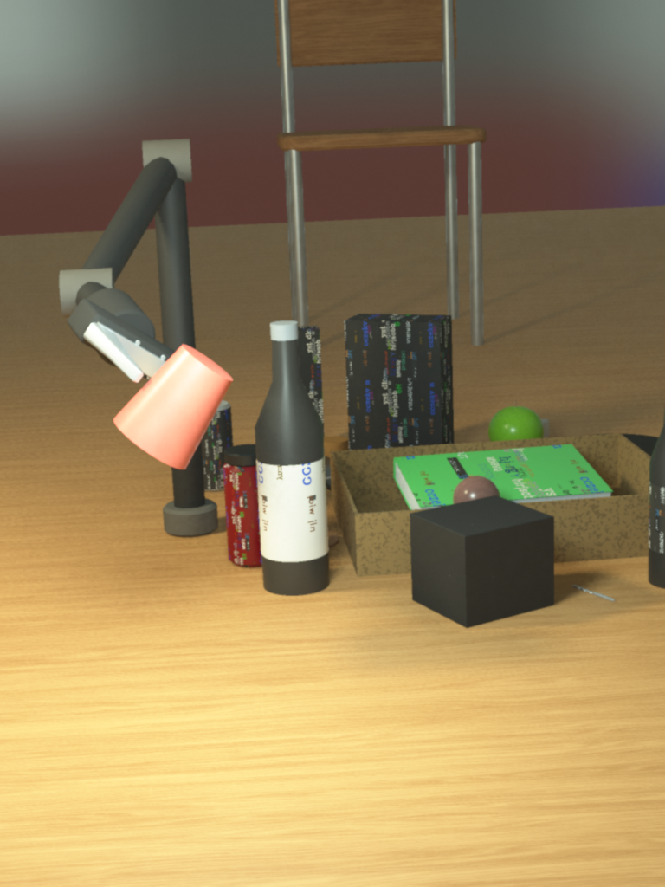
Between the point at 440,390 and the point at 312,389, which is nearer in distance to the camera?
the point at 440,390

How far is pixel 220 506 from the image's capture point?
1.933 m

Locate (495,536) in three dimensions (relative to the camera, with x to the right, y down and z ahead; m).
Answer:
(0.168, 0.096, 1.454)

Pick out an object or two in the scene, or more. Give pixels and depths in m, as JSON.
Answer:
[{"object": "jar", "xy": [242, 506], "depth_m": 1.651}, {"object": "box", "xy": [482, 560], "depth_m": 1.451}]

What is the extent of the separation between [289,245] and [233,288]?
81.4 centimetres

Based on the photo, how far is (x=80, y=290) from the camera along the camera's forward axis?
157.0cm

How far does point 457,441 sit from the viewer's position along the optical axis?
223.8 centimetres

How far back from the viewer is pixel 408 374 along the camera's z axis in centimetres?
204.6

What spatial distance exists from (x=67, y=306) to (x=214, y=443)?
1.486ft

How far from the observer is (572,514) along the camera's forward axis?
5.366 feet

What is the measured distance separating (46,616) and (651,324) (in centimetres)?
205.3

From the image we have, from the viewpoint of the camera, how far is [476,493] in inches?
64.96

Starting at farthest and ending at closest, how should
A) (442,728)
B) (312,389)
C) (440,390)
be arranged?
(312,389), (440,390), (442,728)

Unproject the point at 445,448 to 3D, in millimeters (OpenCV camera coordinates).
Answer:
(153, 6, 1911)

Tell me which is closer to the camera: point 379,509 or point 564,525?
point 564,525

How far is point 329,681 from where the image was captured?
1341mm

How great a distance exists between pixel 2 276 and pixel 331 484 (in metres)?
2.978

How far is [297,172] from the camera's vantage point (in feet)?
9.717
